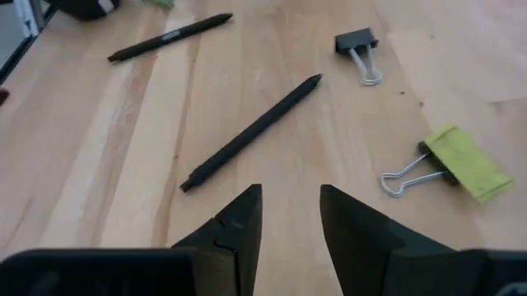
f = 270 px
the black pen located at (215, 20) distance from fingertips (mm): 256
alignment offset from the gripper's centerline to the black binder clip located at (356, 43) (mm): right: 68 / up: 61
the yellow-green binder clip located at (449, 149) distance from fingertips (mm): 115
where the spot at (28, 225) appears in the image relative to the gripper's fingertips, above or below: below
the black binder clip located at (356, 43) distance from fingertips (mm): 178
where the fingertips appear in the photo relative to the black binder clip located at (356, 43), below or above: below
